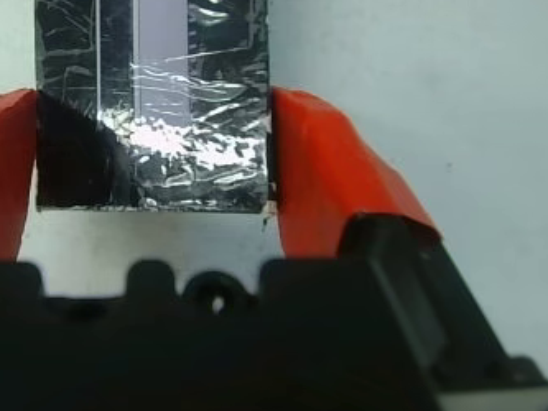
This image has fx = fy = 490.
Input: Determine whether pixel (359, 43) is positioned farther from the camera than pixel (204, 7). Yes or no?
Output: yes
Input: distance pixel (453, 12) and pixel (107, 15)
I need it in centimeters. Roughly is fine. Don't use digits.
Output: eleven centimetres
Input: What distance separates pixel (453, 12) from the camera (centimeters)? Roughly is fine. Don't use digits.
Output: seventeen centimetres
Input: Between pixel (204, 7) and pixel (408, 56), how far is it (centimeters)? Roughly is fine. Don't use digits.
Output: eight centimetres
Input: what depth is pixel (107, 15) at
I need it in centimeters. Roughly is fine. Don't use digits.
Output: eleven centimetres
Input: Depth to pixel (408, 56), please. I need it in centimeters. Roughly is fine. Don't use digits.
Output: sixteen centimetres
